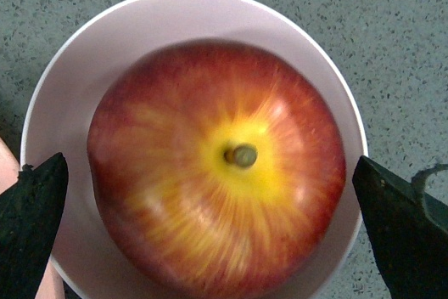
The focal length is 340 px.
Question: Do you know how far the fingertips are from the bowl at pixel <148, 22>?
Answer: 0.063 m

